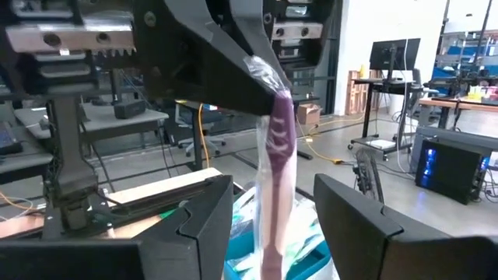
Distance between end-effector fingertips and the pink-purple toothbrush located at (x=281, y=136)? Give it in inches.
About 1.1 in

